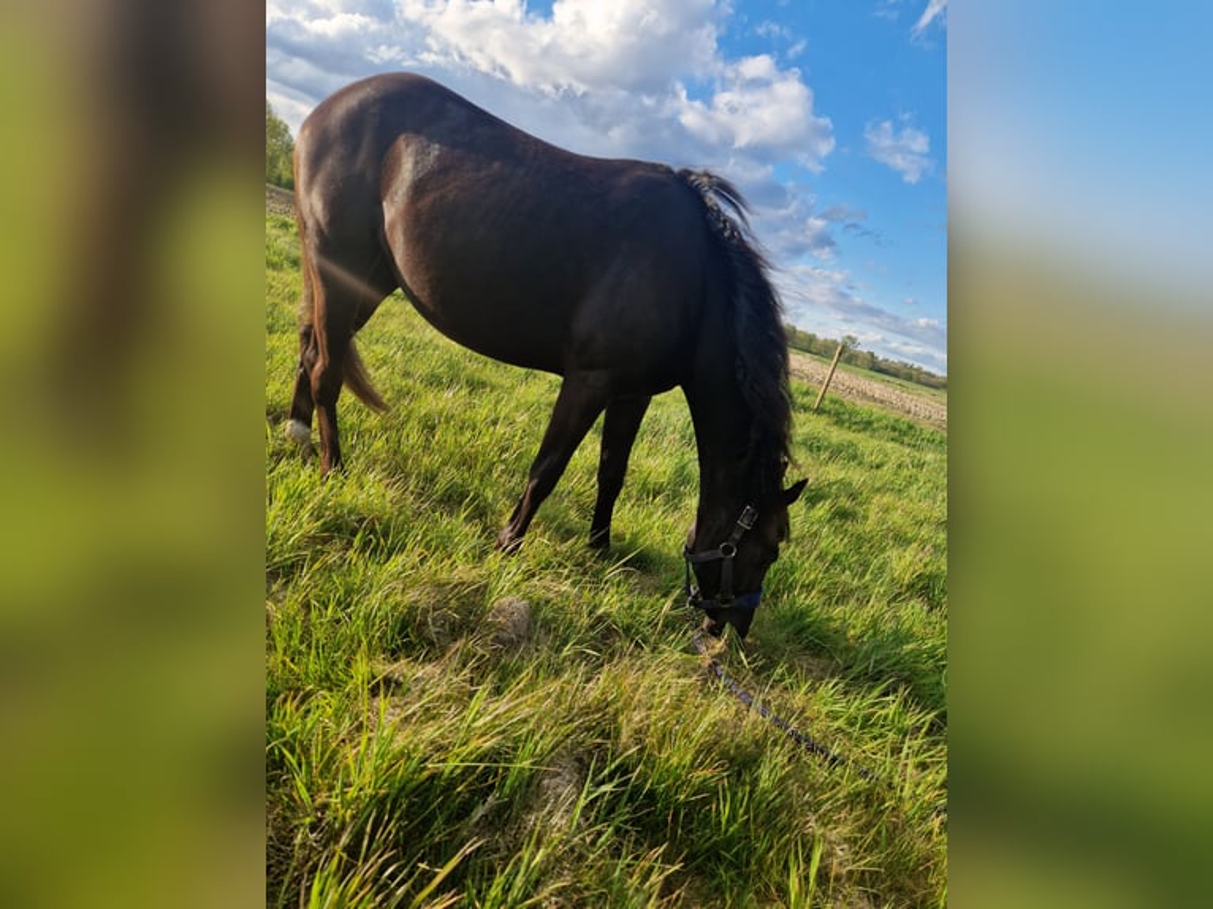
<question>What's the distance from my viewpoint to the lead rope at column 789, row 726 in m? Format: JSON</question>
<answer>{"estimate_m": 1.7}</answer>
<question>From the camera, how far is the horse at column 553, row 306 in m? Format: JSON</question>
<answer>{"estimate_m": 2.4}</answer>
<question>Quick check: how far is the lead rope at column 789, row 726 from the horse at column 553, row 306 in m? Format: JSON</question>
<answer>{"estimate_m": 1.4}</answer>
